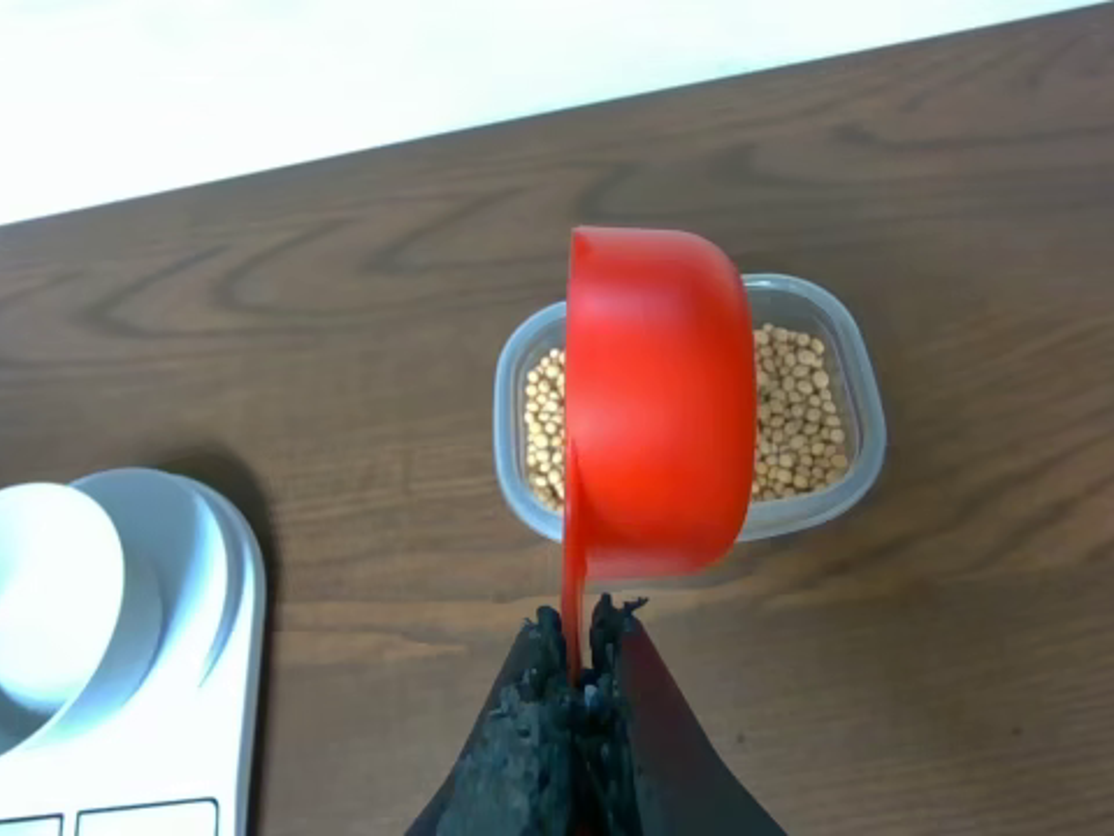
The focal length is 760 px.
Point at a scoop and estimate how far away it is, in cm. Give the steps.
Pixel: (662, 382)
Endpoints: (567, 447), (752, 450)
Span in the image = sqrt((752 - 567)**2 + (450 - 447)**2) = 185 px
Physical span ~ 2.5 cm
Distance = focal length * physical span / span in the image = 760 * 2.5 / 185 = 10.3 cm
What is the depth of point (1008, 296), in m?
0.399
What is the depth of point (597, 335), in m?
0.099
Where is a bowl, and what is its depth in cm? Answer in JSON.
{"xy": [5, 646], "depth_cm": 34.8}
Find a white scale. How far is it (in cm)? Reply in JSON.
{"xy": [152, 776], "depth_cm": 32.8}
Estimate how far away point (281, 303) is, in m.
0.472
